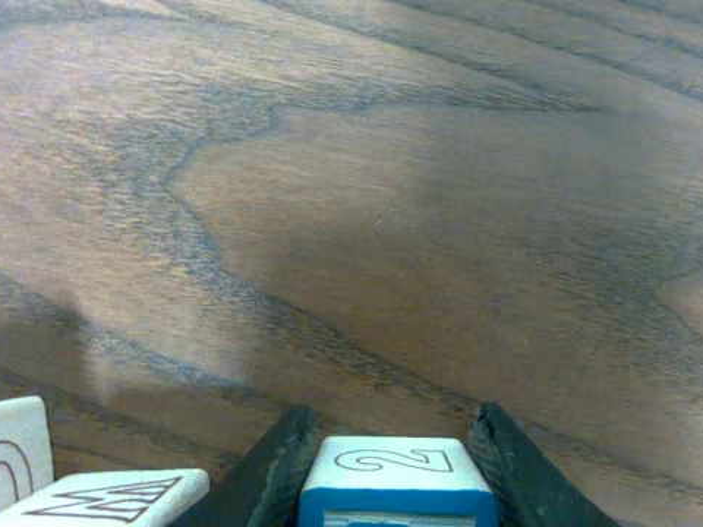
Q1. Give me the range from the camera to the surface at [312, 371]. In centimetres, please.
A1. approximately 10.4 cm

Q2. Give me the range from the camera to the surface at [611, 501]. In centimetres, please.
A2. approximately 9.8 cm

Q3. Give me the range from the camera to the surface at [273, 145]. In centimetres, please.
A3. approximately 11.0 cm

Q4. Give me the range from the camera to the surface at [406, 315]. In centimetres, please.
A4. approximately 10.4 cm

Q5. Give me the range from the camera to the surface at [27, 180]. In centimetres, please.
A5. approximately 11.1 cm

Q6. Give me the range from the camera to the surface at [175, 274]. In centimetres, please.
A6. approximately 10.8 cm

